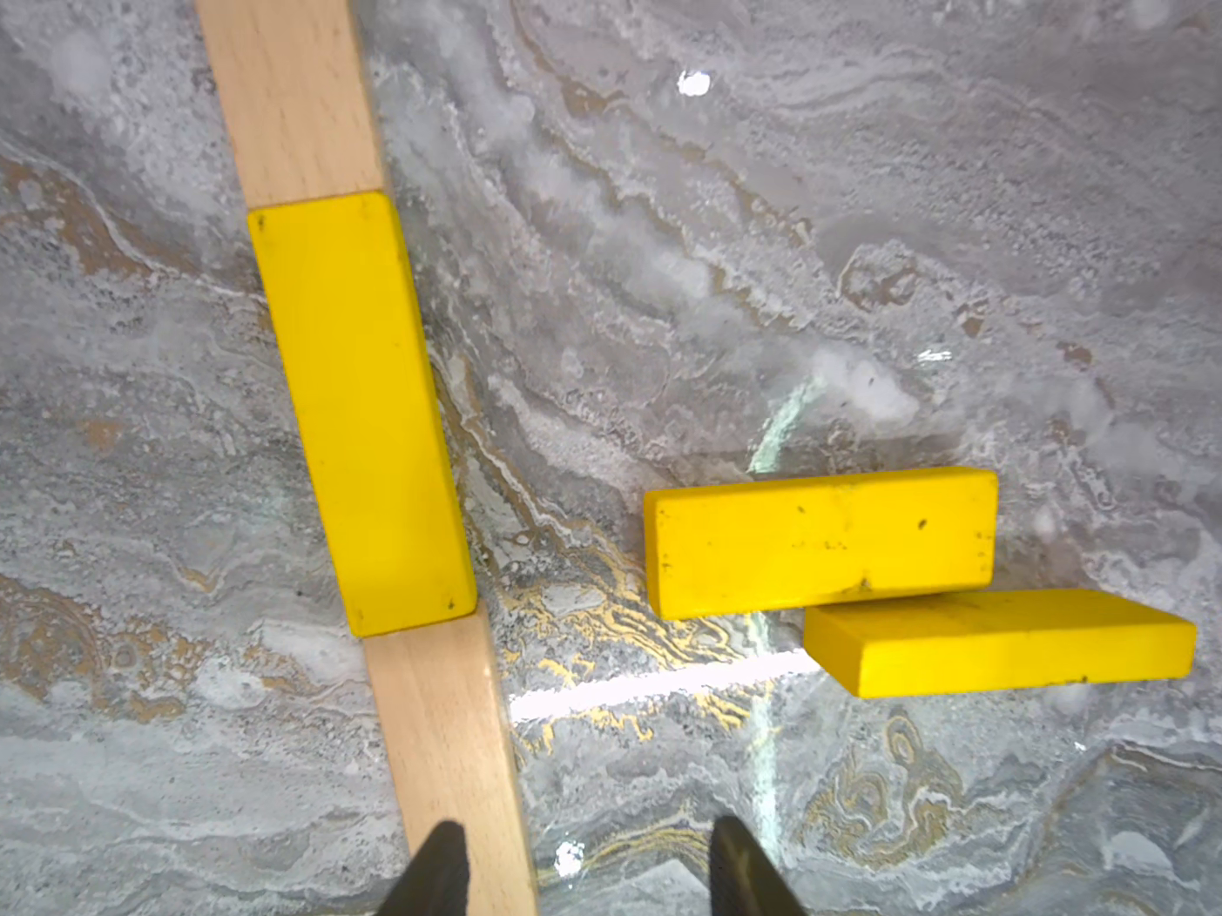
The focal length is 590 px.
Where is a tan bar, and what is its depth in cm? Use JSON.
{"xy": [452, 768], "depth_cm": 14.9}
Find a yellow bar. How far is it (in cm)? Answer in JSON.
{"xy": [364, 414], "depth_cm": 13.2}
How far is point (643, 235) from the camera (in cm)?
14.6
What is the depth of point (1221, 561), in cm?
18.0
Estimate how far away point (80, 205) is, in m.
0.132
